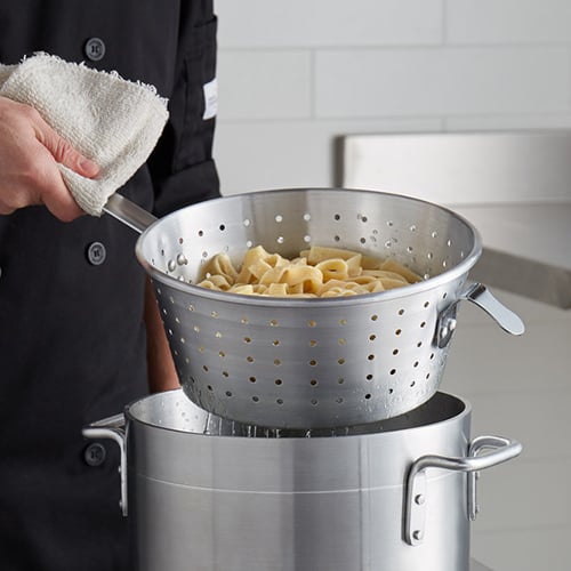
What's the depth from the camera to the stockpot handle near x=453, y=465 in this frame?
1477mm.
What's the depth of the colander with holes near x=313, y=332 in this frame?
1442mm.
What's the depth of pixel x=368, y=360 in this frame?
1474mm.
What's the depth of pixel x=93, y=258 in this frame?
2099mm.
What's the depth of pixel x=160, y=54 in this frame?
2156mm.
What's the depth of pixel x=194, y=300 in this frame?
1471mm.
